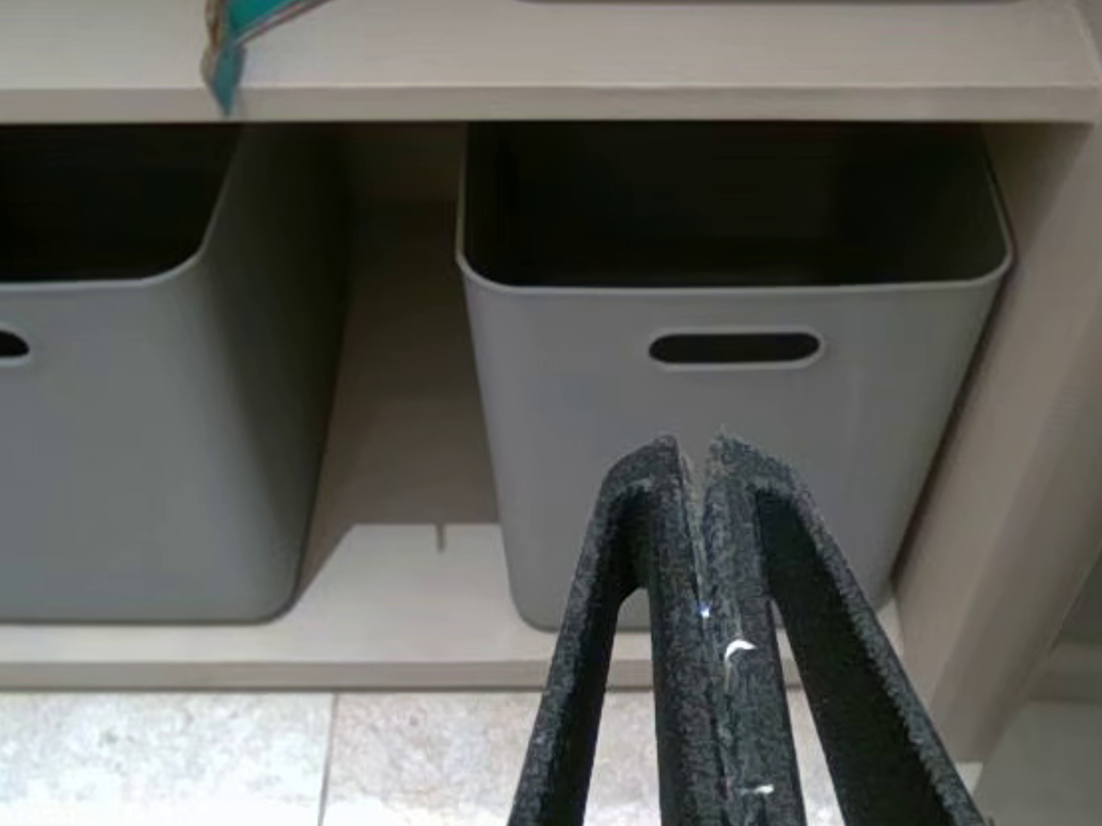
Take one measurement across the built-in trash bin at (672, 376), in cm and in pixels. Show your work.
Physical size ≈ 23.3 cm
Edges: (481, 376), (962, 376)
Size in the image = 962 - 481 = 481 px
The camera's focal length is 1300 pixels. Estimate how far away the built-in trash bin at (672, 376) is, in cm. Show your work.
Distance = focal length * physical size / size in the image = 1300 * 23.3 / 481 = 63.0 cm
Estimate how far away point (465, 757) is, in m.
0.815
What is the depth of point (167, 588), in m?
0.781
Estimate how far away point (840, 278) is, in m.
0.844
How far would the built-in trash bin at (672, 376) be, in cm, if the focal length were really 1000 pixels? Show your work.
Distance = focal length * physical size / size in the image = 1000 * 23.3 / 481 = 48.4 cm
